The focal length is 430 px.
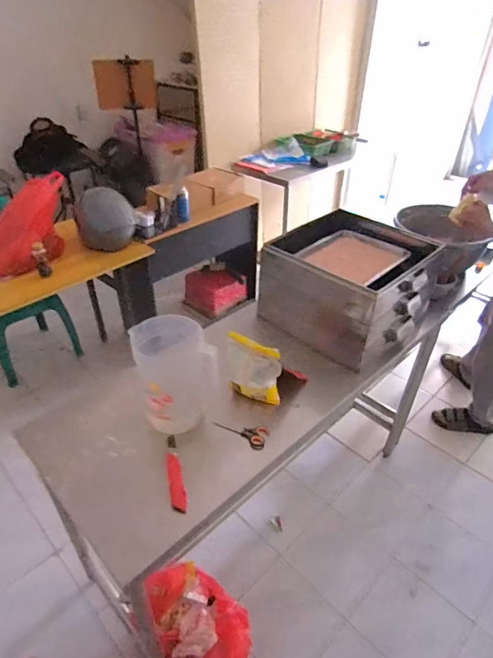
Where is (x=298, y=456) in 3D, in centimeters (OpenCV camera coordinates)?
(22.2, 54.6, 183.2)

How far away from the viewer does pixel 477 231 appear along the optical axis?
62.13 inches

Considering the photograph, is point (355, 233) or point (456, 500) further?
point (456, 500)

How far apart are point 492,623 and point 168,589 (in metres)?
1.055

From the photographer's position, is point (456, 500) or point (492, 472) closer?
point (456, 500)

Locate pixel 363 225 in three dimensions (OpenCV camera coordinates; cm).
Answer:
(37.8, -33.5, 141.8)

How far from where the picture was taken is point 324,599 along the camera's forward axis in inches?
58.20

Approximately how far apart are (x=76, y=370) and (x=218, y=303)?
905 mm

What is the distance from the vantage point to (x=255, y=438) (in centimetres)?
102.0

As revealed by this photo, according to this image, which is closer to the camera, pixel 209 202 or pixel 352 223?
pixel 352 223

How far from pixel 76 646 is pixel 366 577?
101.0 centimetres

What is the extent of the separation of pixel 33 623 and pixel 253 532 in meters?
0.814

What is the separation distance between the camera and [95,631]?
1371 mm

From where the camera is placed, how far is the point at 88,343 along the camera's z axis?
2470mm

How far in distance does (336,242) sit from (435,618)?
1306mm

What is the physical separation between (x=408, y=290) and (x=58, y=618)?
1540mm

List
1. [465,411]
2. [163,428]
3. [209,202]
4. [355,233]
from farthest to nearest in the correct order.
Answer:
[209,202] > [465,411] > [355,233] > [163,428]

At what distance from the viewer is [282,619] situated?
1476 millimetres

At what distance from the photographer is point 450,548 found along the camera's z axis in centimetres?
161.2

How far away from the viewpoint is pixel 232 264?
2753 millimetres

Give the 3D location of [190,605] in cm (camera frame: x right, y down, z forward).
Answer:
(-16.6, 81.4, 123.9)

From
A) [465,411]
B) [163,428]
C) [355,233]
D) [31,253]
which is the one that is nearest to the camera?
[163,428]

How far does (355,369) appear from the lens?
1.221 metres
